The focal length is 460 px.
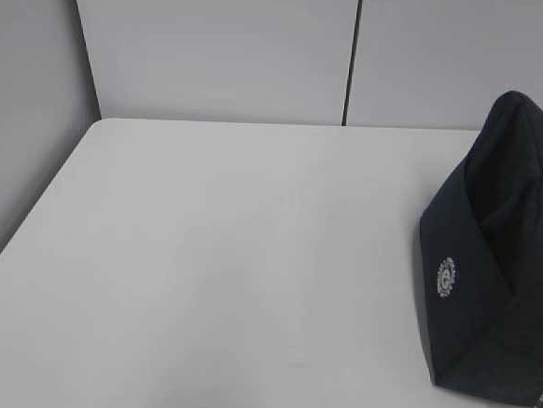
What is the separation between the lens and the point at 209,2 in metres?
0.588

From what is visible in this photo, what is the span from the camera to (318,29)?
60.4cm

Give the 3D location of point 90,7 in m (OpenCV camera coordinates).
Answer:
(-0.237, -0.258, 0.601)

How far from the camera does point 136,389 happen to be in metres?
0.379

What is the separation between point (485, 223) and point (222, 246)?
258 mm

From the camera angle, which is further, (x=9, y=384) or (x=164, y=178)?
(x=164, y=178)

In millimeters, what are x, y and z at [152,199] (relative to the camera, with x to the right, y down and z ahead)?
(-142, -6, 547)

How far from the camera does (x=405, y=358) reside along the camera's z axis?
0.403 m

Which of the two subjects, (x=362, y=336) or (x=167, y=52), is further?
(x=167, y=52)

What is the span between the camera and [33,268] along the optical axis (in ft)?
1.535

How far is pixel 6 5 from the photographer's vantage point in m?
0.497

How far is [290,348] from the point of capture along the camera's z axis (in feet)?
1.338

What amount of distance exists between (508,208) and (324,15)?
0.360 m

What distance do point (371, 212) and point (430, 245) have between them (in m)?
0.087

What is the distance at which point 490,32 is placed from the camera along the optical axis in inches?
24.21

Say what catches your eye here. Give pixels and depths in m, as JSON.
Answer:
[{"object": "small round badge", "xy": [445, 277], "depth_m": 0.417}]

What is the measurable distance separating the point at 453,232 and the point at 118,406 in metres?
0.323
